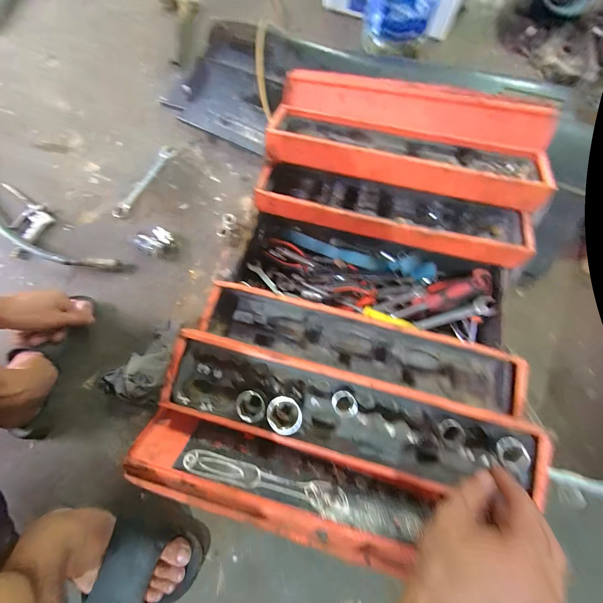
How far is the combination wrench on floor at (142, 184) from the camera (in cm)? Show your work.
Edge pixels: (172, 147), (115, 218)
Physical size across the line of sight: about 21.5 cm
Size in pixels = sqrt((172 - 115)^2 + (218 - 147)^2) = 91 px
Focal length: about 280 px
Depth = focal length * physical size / size in pixels = 280 * 21.5 / 91 = 66.2 cm
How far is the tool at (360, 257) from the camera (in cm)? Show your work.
Edge pixels: (288, 240), (437, 273)
Physical size across the line of sight: about 29.4 cm
Size in pixels = sqrt((437 - 288)^2 + (273 - 240)^2) = 153 px
Depth = focal length * physical size / size in pixels = 280 * 29.4 / 153 = 53.8 cm
